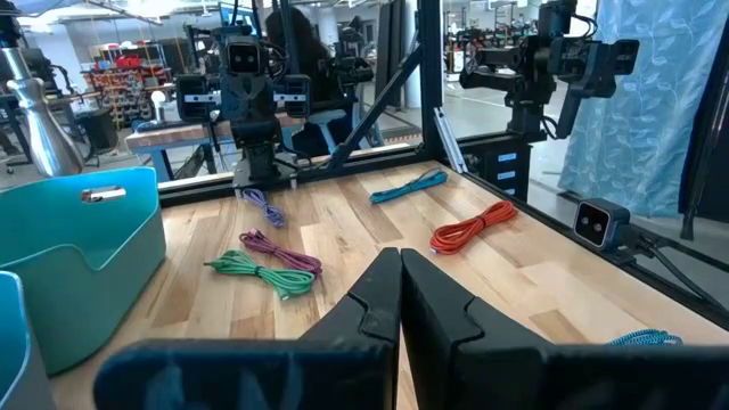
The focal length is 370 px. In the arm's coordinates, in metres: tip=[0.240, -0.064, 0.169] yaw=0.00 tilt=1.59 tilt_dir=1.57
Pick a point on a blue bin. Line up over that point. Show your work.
Blue bin: pixel (24, 380)
Spot straight below the gripper: below the image
Gap right in the image ≈ -0.237 m
Gap up in the image ≈ 0.085 m
Image right, in the arm's axes = (cos(yaw), sin(yaw)) = (cos(0.00), sin(0.00)) = (1.000, 0.000)
Image up, in the arm's axes = (-sin(yaw), cos(yaw)) = (0.000, 1.000)
Move = gap right × image right + gap up × image up = -0.237 × (1.000, 0.000) + 0.085 × (0.000, 1.000) = (-0.237, 0.085) m
Goal = tip + move = (0.240, -0.064) + (-0.237, 0.085) = (0.003, 0.021) m
Distance to move = √((-0.237)² + 0.085²) = 0.252 m
Lined up to begin with (within 0.02 m)? 0.252 ≥ 0.02, so no
